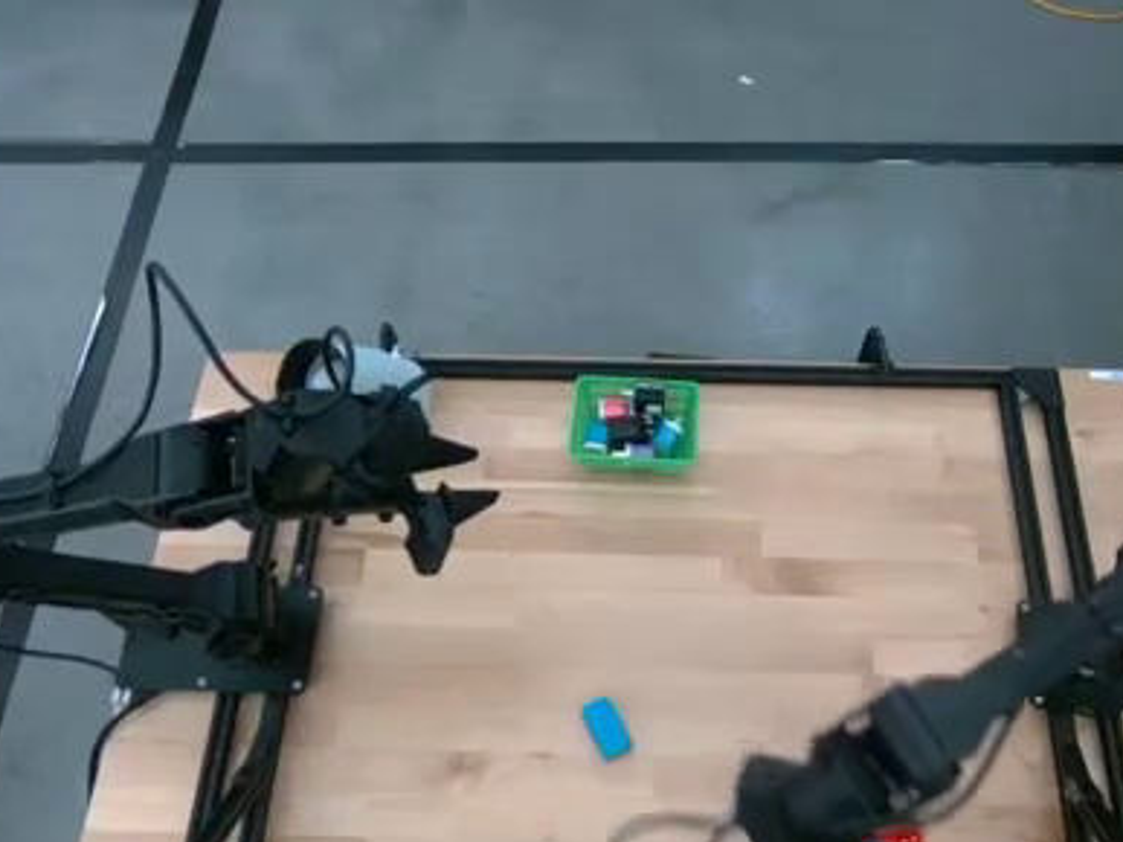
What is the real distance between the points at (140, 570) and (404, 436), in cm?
32.8
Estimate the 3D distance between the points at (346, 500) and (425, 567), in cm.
8.3
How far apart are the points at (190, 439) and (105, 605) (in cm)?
25.6
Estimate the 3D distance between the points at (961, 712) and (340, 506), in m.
0.502
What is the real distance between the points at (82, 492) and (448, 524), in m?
0.266
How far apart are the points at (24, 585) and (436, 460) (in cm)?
35.9
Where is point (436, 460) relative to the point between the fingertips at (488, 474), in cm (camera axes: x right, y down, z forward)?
-4.8, -1.3, -0.3
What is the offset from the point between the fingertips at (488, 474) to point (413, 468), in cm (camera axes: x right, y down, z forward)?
-6.8, -0.5, -0.6
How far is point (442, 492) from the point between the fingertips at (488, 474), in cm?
8.3
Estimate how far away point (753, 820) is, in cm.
68.6
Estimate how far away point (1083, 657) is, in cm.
62.8
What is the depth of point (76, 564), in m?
0.820
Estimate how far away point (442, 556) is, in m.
0.756
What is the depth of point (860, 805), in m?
0.664
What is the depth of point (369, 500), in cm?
76.4
